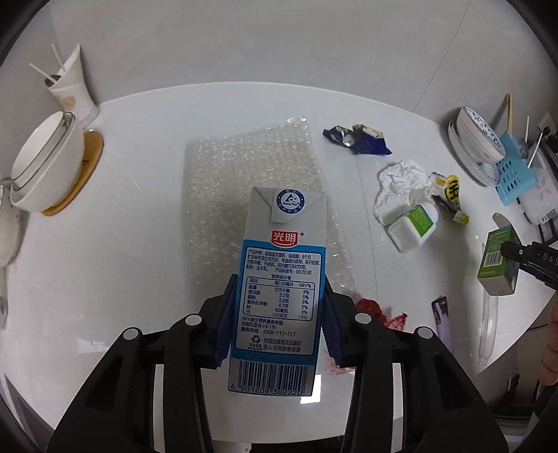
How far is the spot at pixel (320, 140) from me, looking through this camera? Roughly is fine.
Approx. 0.29 metres.
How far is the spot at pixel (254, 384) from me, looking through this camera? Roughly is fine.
Approx. 0.08 metres.
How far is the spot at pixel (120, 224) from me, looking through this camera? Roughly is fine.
Approx. 0.21 metres.
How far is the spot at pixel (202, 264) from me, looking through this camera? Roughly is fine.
Approx. 0.21 metres.
